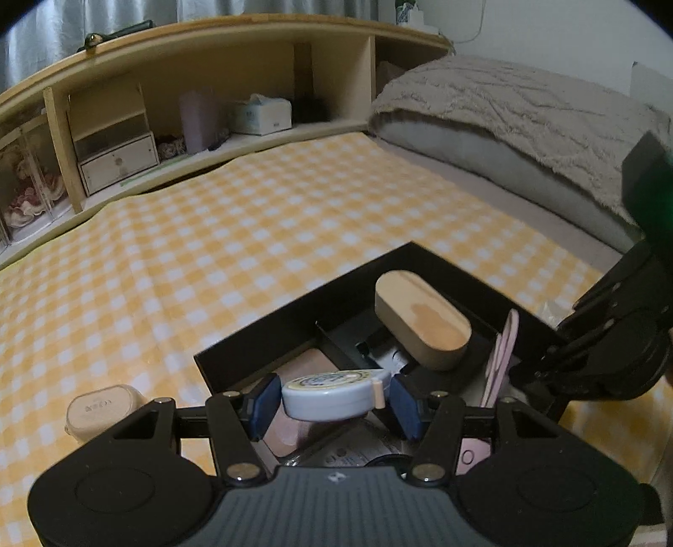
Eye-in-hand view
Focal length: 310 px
**Compute the depth of the round white tape measure at (332,397) in camera coordinates. [cm] A rough figure will do. Number only.**
13

**From the camera's point of view, how much farther is the surface at (132,374) than the beige rounded case at (104,409), in cm? A rough figure will do. Number only.**
6

**What's the distance from my viewpoint to the surface at (479,306), in cm? A rough figure will do. Number only.**
22

**Which lies at the greater depth: the surface at (285,236) or the surface at (123,461)?**
surface at (285,236)

**Could you tell me how far apart the beige rounded case at (104,409) and the round white tape measure at (332,397) really are, in cm? A rough figure will do. Number only.**
17

